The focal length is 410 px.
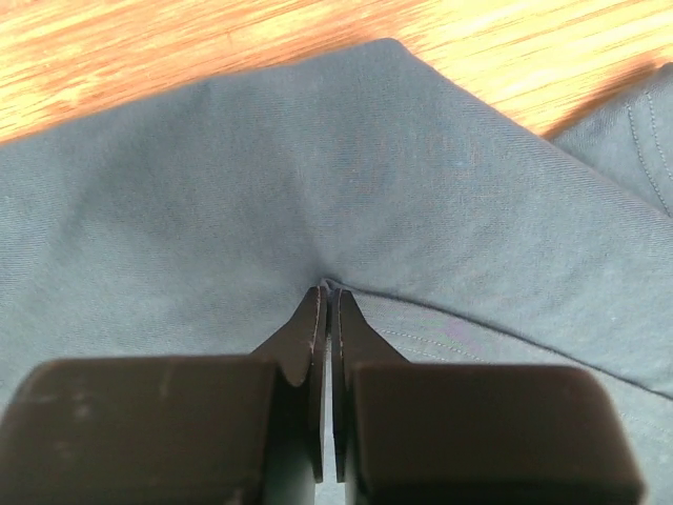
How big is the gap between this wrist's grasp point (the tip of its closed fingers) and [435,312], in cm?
4.2

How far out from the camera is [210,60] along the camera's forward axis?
128 mm

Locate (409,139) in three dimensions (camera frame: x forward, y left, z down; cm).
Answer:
(13.5, -2.4, -3.7)

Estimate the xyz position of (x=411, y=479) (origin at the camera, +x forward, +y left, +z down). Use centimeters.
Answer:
(2.9, -0.5, 1.6)

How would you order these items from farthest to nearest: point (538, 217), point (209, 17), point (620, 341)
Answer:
point (620, 341) → point (538, 217) → point (209, 17)

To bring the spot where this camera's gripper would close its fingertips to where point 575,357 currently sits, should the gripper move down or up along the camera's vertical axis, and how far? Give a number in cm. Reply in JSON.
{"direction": "down", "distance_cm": 2.6}

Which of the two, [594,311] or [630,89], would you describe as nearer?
[630,89]

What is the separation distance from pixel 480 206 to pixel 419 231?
23 millimetres

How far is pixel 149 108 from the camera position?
12.8 centimetres

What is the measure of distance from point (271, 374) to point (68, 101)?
0.440 feet

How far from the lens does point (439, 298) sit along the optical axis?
15.6 centimetres

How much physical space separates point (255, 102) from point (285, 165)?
2.2 cm

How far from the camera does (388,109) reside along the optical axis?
0.132 meters

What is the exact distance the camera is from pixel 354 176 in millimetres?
139

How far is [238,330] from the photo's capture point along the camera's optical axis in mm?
156

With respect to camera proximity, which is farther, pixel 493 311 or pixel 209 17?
pixel 493 311

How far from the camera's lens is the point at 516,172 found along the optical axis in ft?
0.461

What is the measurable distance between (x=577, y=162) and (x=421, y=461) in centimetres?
14.3

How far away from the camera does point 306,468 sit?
6.8 cm

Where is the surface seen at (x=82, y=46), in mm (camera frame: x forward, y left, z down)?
(124, 78, -62)

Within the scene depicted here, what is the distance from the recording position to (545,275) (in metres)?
0.154

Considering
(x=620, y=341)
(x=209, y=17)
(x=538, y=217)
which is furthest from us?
(x=620, y=341)

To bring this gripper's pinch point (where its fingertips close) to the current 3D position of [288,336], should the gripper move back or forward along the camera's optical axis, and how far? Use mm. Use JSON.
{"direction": "back", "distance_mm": 50}

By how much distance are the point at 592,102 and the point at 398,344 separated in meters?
0.110

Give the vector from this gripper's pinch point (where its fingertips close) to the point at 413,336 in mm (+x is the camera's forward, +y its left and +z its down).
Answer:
(11, -32, 15)

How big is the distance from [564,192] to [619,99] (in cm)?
3.6
